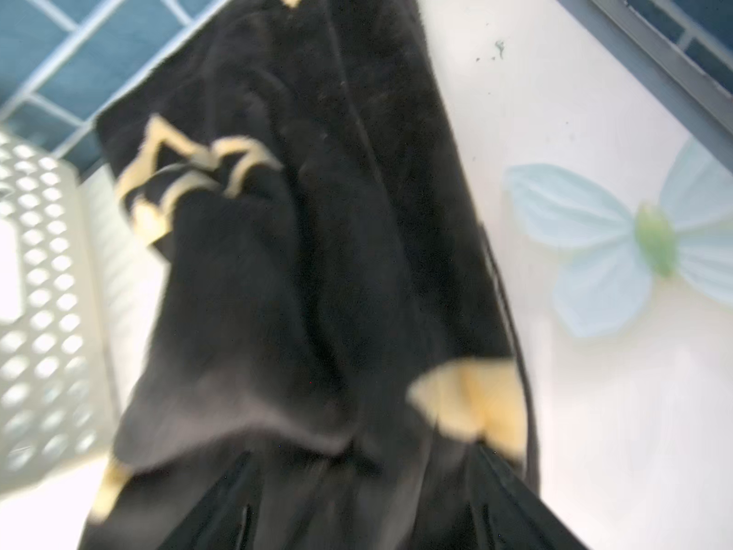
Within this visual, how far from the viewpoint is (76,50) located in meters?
0.216

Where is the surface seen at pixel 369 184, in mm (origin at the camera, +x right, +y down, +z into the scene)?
(2, -44, 164)

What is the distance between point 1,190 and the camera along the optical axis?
0.654ft

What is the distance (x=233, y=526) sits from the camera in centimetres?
7.6

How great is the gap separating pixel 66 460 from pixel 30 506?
11.1 cm

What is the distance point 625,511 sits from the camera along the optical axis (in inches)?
4.96

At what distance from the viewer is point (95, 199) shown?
25.1cm

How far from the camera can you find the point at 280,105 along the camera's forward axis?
0.597 feet

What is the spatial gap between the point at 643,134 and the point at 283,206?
176mm

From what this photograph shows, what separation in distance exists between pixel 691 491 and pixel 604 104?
0.529ft

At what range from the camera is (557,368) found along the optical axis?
0.142 metres

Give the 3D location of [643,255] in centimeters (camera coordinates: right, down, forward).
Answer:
(12.2, -0.8, 14.2)

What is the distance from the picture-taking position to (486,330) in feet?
0.459

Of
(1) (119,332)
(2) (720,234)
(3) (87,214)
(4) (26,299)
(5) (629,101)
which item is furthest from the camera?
(3) (87,214)

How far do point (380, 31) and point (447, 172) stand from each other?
0.096 metres

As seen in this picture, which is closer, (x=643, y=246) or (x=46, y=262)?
(x=643, y=246)

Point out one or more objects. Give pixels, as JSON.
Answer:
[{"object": "pillowcase", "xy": [293, 286]}, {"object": "white perforated basket", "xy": [8, 286]}]

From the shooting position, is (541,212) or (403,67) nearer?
(541,212)
